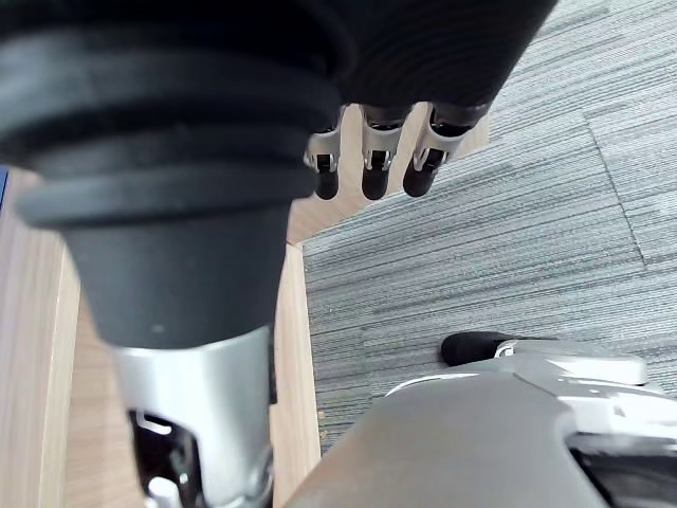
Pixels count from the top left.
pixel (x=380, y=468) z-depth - 0.112 metres
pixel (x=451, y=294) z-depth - 0.611 metres
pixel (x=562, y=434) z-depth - 0.090 metres
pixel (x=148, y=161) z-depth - 0.052 metres
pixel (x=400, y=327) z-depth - 0.631 metres
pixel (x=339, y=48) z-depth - 0.064 metres
